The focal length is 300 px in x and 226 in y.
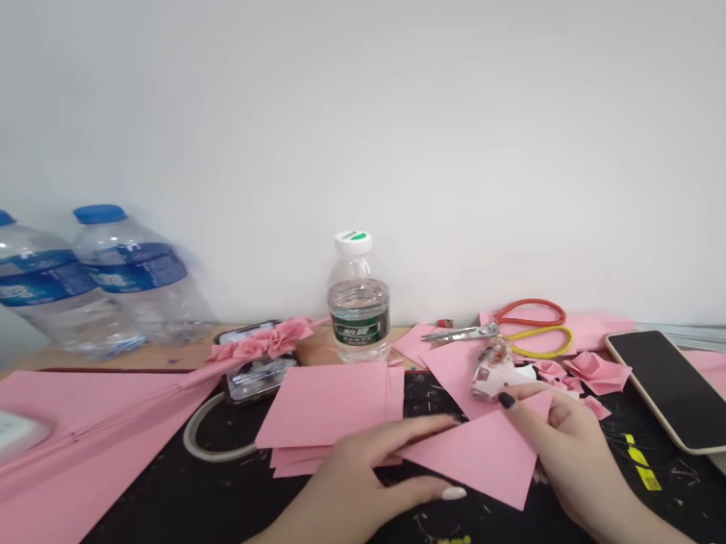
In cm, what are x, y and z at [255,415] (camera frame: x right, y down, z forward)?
(-9.7, 18.7, 35.8)

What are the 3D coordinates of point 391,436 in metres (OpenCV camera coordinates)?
(0.023, 0.162, 0.238)

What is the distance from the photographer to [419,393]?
35.0 cm

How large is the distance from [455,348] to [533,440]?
0.188 metres

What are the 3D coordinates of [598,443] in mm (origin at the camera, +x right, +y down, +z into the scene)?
(171, 172, 193)

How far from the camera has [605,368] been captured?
29.7cm

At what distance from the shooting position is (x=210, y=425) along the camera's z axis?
364mm

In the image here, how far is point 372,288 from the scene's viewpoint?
1.097 feet

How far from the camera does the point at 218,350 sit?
0.403 meters

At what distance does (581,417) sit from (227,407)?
13.23 inches

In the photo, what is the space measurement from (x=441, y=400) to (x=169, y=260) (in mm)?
361

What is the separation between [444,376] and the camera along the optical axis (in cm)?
35.9

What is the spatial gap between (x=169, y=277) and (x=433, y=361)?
0.324 meters

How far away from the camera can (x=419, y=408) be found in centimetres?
33.5

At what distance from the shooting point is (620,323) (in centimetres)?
34.0

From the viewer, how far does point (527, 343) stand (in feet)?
1.217

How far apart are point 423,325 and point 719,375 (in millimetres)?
381
